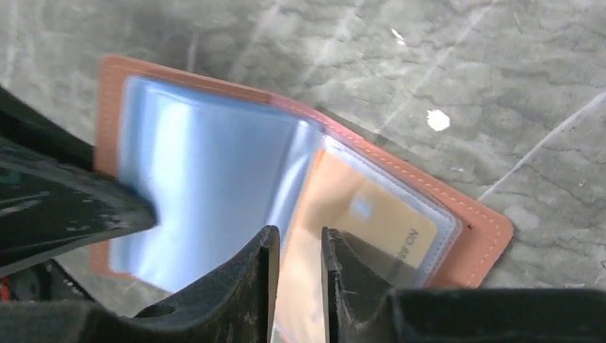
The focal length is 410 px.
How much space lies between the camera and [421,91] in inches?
5.26

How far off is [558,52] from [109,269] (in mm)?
191

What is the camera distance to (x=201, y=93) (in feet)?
0.493

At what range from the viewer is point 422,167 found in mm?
139

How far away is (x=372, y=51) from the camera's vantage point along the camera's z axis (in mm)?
141

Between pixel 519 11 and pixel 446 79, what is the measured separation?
0.088 ft

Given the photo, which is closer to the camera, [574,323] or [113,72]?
[574,323]

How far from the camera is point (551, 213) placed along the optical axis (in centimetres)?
11.8

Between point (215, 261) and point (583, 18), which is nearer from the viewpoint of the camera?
point (583, 18)

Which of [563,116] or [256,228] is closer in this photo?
[563,116]

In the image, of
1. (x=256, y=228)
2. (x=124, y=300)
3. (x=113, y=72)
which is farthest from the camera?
(x=124, y=300)

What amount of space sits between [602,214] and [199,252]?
0.144m

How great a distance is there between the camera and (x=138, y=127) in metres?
0.155

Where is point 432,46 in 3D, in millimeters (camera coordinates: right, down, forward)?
(41, -40, 129)

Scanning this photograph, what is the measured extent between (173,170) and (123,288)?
0.164 meters

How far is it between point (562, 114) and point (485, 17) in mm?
36

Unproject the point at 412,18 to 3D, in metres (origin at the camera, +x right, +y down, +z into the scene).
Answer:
(0.035, -0.049, 0.131)

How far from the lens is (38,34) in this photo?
268mm

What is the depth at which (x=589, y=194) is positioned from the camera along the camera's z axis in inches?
4.40

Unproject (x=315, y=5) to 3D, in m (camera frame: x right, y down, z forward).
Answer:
(0.005, -0.060, 0.150)

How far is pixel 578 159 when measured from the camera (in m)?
0.112

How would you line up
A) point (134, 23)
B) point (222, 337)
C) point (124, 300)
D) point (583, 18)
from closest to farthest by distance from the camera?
1. point (222, 337)
2. point (583, 18)
3. point (134, 23)
4. point (124, 300)

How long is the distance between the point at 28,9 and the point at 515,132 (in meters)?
0.299
